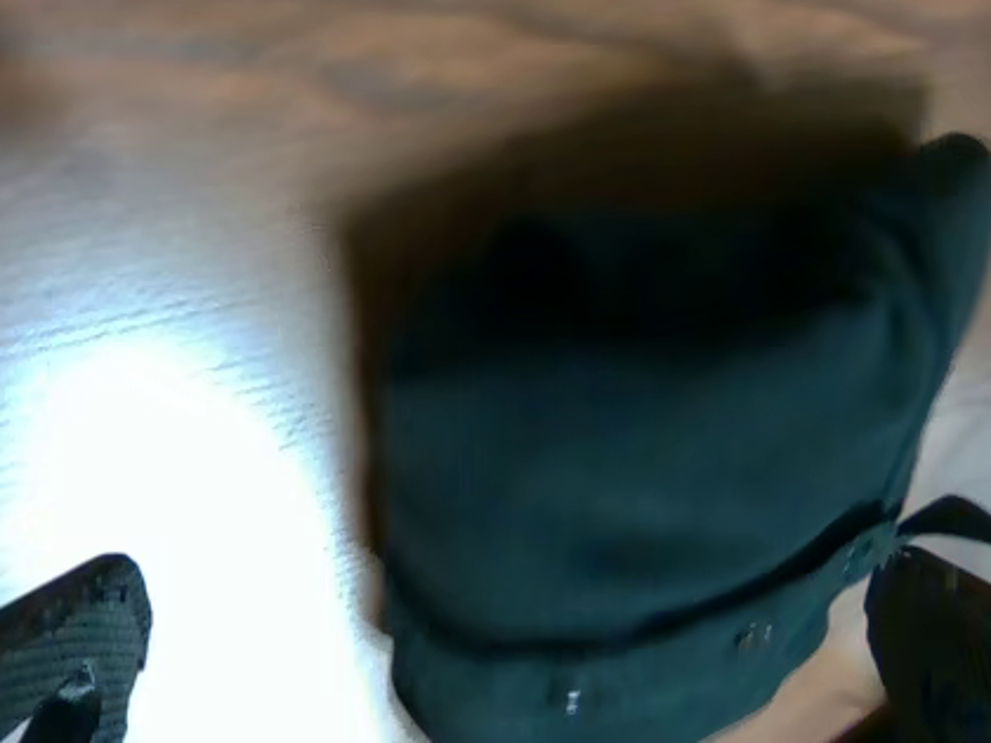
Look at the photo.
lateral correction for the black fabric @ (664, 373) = Right.
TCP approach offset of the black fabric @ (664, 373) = 0.07 metres.
